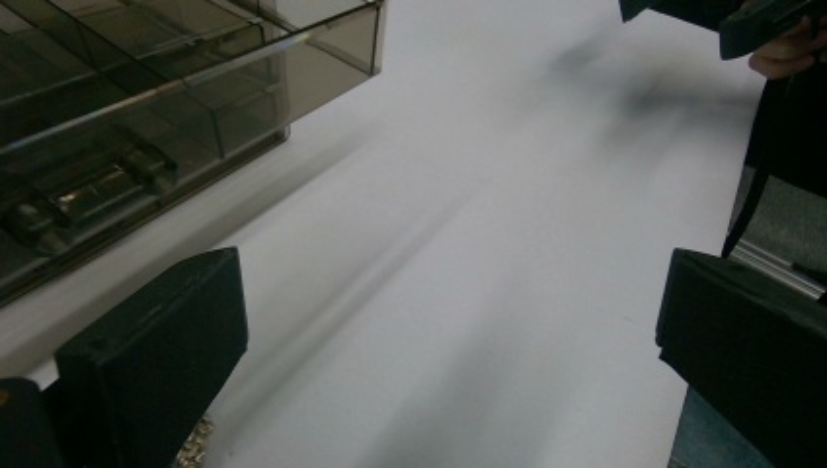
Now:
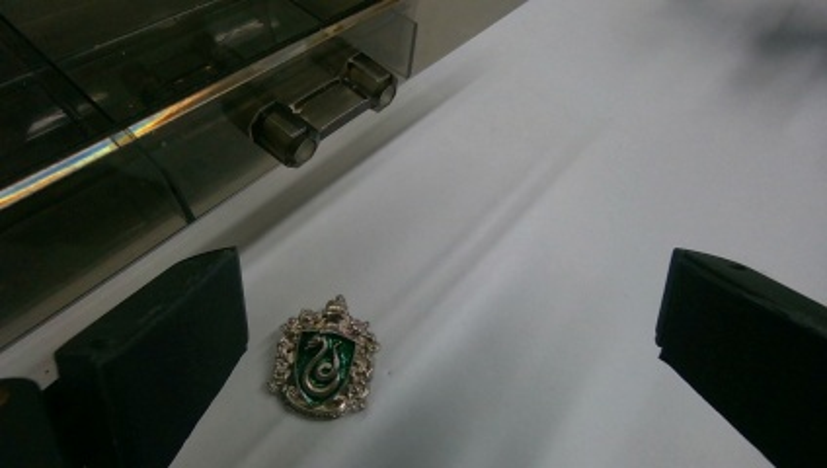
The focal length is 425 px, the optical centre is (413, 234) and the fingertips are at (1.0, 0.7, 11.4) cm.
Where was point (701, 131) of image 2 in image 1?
[574, 186]
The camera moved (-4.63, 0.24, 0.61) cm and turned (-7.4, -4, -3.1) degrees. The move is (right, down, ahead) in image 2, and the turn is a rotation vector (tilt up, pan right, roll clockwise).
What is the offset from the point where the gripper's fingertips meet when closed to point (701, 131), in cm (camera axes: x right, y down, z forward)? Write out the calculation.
In image 1: (574, 186)
Lens distortion: small
With the camera's turn undone = (574, 186) rotated by (7.4, 4, 3.1) degrees = (617, 137)
Parallax in x = 617 - 701 = -84 px
Pixels from centre = 617 - 413 = 204 px
Depth = (focal length * move right - pixels from centre * move ahead) / parallax = (425 * (-4.63) - 204 * 0.61) / (-84) = (-1967.75 - 124.44) / (-84) = -2092.19 / (-84) = 24.9 cm
Right of the camera = (x - centre x) * depth / focal length = (701 - 413) * 24.9 / 425 = 16.9 cm
Down from the camera = (y - centre y) * depth / focal length = (131 - 234) * 24.9 / 425 = -6.0 cm
Offset = (right, down, depth) - fingertips = (16.9, -6.0, 24.9) - (1.0, 0.7, 11.4) = (15.9, -6.7, 13.5) cm
Between the fingers? no
